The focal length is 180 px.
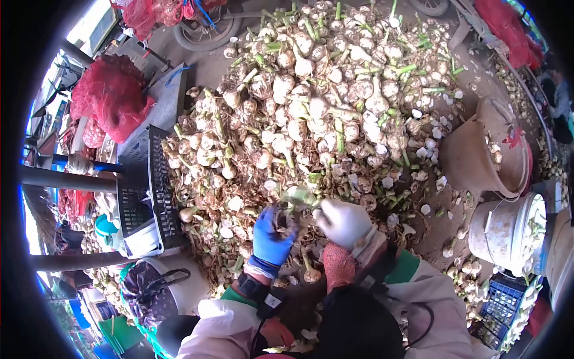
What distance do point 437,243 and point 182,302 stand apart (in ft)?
2.84

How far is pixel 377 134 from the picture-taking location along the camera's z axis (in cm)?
47.3

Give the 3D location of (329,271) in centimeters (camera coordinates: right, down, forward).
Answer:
(7.8, 25.9, 50.5)

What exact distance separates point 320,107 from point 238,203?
1.131 ft

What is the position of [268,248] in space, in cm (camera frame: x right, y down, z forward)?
(-6.2, 11.0, 30.3)

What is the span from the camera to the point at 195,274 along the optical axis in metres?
0.49

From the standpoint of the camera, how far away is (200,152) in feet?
1.53

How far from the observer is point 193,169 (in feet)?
1.58

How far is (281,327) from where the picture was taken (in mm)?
468

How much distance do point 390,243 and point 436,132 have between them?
1.654 feet

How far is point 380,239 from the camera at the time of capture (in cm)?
30.6

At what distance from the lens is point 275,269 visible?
304 millimetres

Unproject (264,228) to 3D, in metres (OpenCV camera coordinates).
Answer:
(-0.067, 0.074, 0.307)

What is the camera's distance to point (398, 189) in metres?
0.54

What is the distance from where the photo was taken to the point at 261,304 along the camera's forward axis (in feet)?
0.91

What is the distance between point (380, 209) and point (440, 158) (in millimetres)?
302

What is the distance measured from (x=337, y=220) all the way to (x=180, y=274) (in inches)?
19.65

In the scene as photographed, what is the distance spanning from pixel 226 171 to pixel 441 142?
0.75 m
